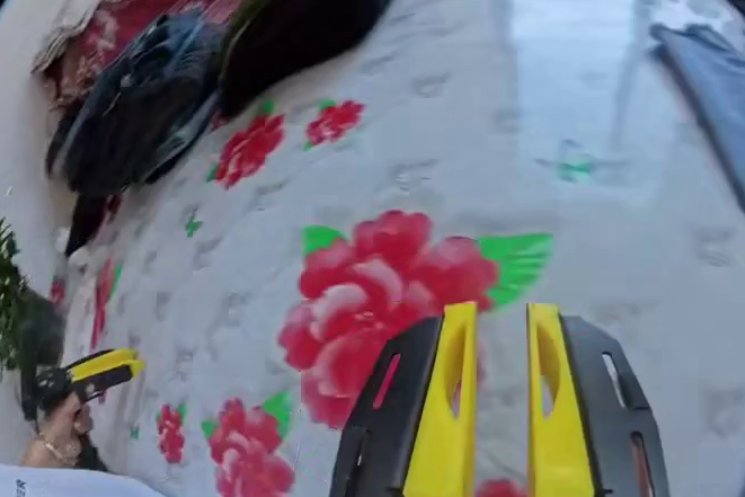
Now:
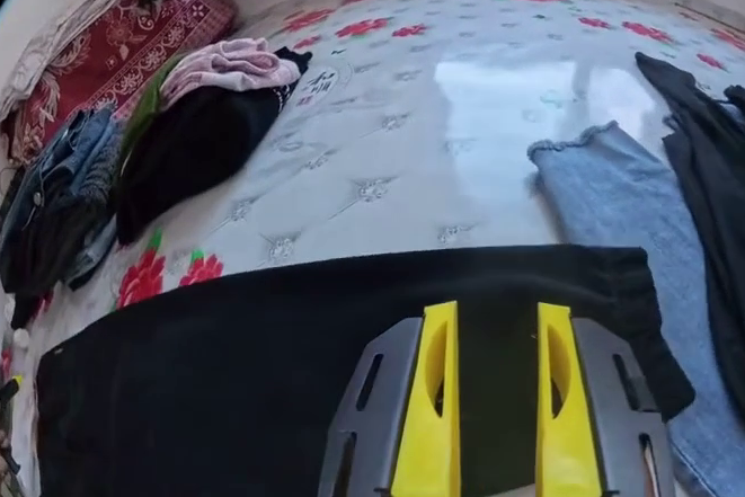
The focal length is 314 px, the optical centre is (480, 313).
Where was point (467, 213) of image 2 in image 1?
[605, 67]
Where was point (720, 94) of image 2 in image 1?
out of view
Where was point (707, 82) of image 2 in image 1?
out of view
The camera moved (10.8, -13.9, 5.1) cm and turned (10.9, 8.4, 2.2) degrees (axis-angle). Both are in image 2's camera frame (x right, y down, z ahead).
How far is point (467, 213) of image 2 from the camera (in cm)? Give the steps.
Same point in image 1: (605, 67)
Lens distortion: too large to triangulate
Depth by eye ~ 32.1 cm
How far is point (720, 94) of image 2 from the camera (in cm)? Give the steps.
Same point in image 1: out of view, so can't triangulate
Depth by eye ~ 47.1 cm
